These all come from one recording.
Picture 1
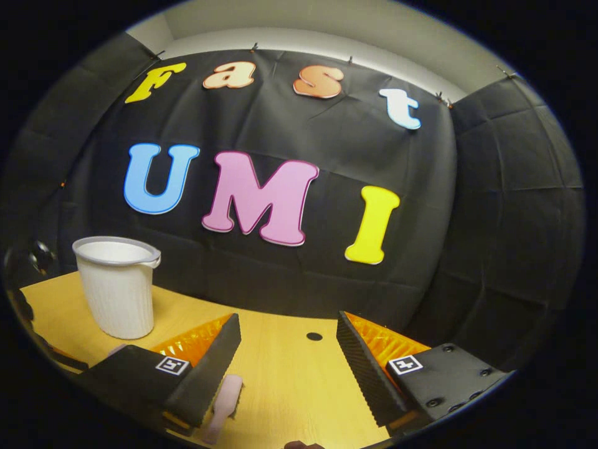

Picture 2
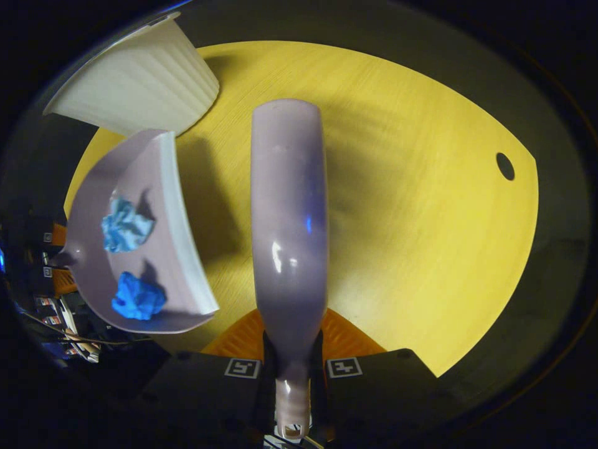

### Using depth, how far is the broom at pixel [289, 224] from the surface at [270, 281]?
about 3.1 centimeters

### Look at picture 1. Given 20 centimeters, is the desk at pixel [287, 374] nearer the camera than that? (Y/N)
N

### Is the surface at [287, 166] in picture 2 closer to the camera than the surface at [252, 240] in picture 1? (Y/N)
Y

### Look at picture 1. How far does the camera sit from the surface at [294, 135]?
about 63.0 centimeters

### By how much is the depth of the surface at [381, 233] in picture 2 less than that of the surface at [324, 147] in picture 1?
45.3 centimeters

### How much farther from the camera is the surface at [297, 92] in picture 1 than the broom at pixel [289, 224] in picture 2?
55.2 centimeters

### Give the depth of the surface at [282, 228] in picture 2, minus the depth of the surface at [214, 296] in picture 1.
-55.2 centimeters

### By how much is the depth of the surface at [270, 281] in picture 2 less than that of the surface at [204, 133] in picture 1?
50.9 centimeters

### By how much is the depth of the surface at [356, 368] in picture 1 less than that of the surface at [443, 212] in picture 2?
11.0 centimeters

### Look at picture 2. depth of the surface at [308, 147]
about 9.0 centimeters

